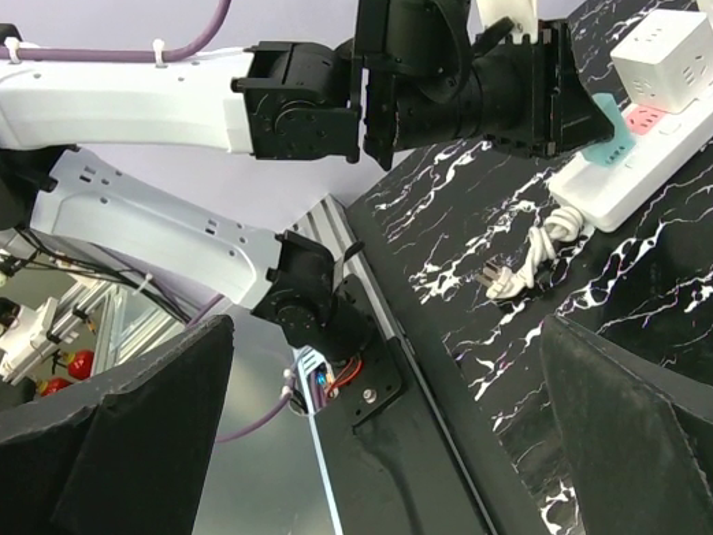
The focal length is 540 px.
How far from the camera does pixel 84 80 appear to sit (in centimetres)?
35.8

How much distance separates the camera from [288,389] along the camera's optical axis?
623mm

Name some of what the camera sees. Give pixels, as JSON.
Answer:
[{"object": "white zip tie", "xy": [159, 52]}]

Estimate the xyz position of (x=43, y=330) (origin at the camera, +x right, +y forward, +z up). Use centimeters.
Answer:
(-72.0, 127.5, -14.5)

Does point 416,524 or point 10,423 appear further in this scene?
point 416,524

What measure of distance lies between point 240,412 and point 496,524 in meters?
0.369

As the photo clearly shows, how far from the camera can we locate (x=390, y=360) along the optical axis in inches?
21.29

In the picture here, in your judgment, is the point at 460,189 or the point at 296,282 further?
the point at 460,189

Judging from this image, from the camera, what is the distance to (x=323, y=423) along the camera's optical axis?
1.854ft

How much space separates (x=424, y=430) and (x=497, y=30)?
1.098 feet

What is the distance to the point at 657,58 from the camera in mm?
418

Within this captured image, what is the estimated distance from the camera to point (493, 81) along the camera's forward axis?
1.209 ft

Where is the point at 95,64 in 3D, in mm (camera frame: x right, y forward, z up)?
(-176, 368, 137)

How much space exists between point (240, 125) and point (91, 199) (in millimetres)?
150

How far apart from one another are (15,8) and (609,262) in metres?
0.690

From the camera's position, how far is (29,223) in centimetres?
42.3

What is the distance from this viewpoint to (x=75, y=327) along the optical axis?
1285 millimetres

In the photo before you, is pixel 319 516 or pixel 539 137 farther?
pixel 319 516
